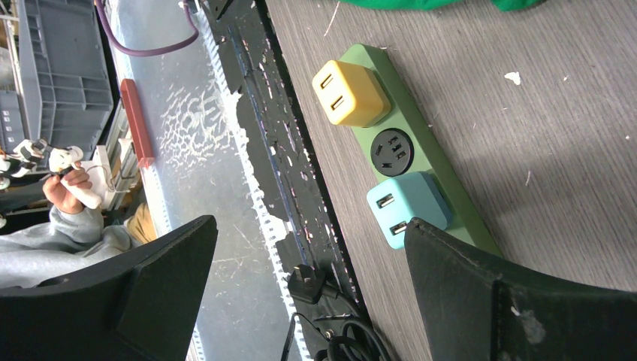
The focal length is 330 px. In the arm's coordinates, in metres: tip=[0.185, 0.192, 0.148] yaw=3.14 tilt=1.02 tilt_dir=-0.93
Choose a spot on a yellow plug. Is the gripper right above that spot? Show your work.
Yellow plug: pixel (352, 98)
Spot straight below the gripper: (385, 204)
Gap right in the image ≈ -0.027 m
Gap up in the image ≈ 0.065 m
Image right, in the arm's axes = (cos(yaw), sin(yaw)) = (cos(3.14), sin(3.14)) = (-1.000, 0.002)
Image up, in the arm's axes = (-sin(yaw), cos(yaw)) = (-0.002, -1.000)
Move = gap right * image right + gap up * image up = -0.027 * (-1.000, 0.002) + 0.065 * (-0.002, -1.000) = (0.027, -0.065) m
New position = tip + move = (0.185, 0.192) + (0.027, -0.065) = (0.212, 0.127) m
Length of the move = sqrt(0.027^2 + (-0.065)^2) = 0.070 m
Lined up (within 0.02 m)? 0.070 >= 0.02, so no
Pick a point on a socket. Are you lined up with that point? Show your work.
Socket: pixel (392, 146)
Spot straight below the gripper: (385, 204)
Gap right in the image ≈ -0.024 m, after correcting for the viewing angle (in raw pixels, the point is right of the landing spot)
Gap up in the image ≈ 0.035 m
Image right, in the arm's axes = (cos(yaw), sin(yaw)) = (cos(3.14), sin(3.14)) = (-1.000, 0.002)
Image up, in the arm's axes = (-sin(yaw), cos(yaw)) = (-0.002, -1.000)
Move = gap right * image right + gap up * image up = -0.024 * (-1.000, 0.002) + 0.035 * (-0.002, -1.000) = (0.024, -0.035) m
New position = tip + move = (0.185, 0.192) + (0.024, -0.035) = (0.209, 0.157) m
Length of the move = sqrt(0.024^2 + (-0.035)^2) = 0.042 m
Lined up (within 0.02 m)? 0.042 >= 0.02, so no
